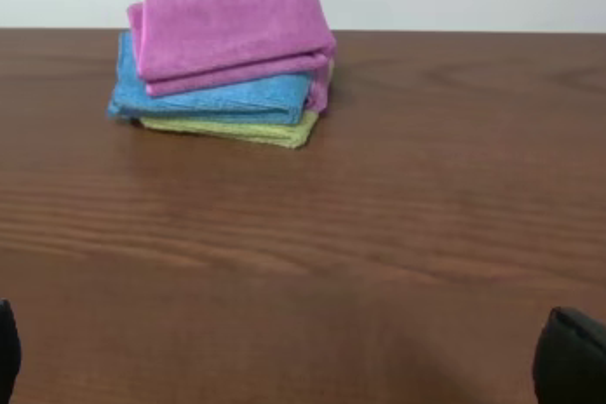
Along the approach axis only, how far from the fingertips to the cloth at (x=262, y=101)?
30.6 cm
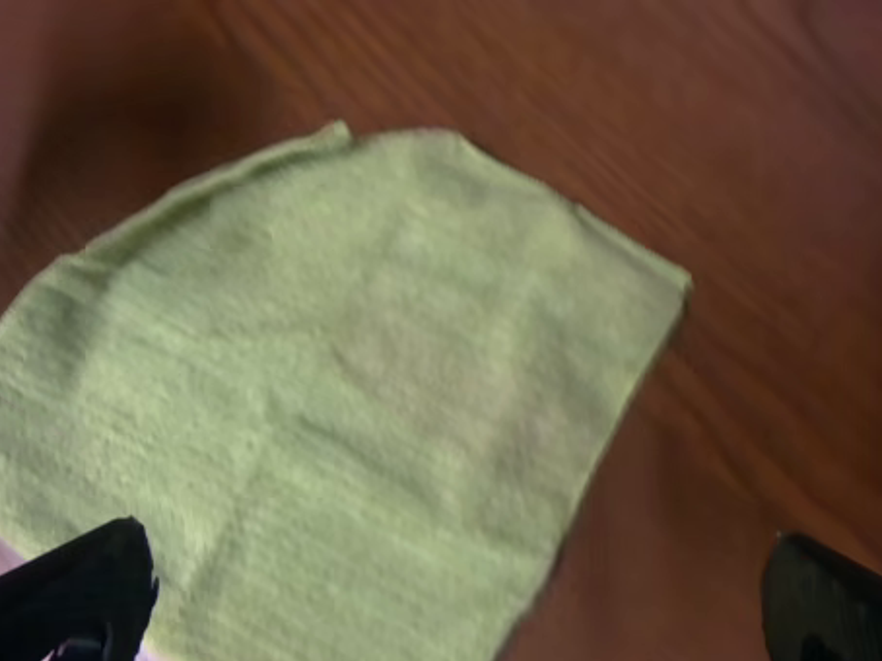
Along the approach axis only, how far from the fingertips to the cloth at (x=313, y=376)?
21.5 cm
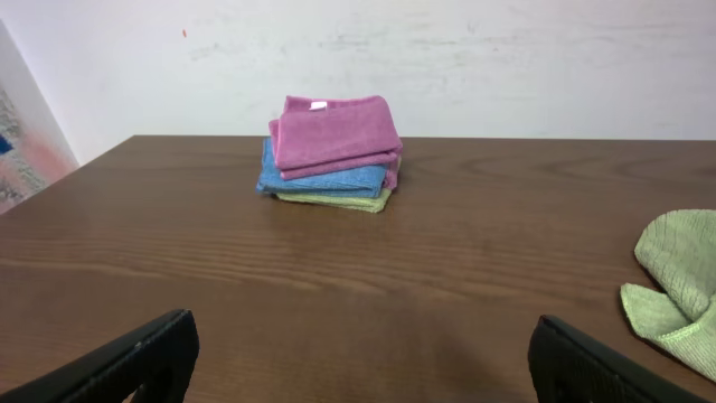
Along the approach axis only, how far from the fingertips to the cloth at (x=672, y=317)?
14.4 cm
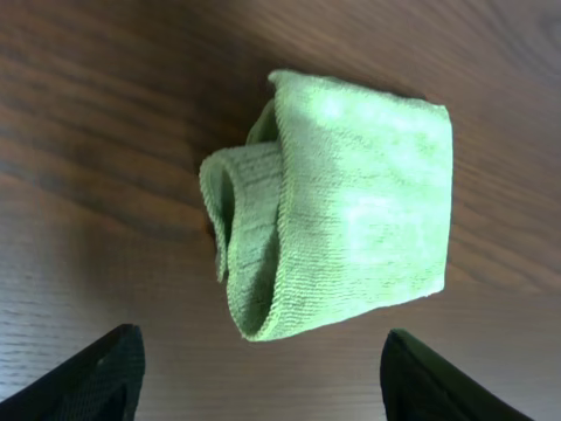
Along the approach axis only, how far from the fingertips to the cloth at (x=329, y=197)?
8.5 cm
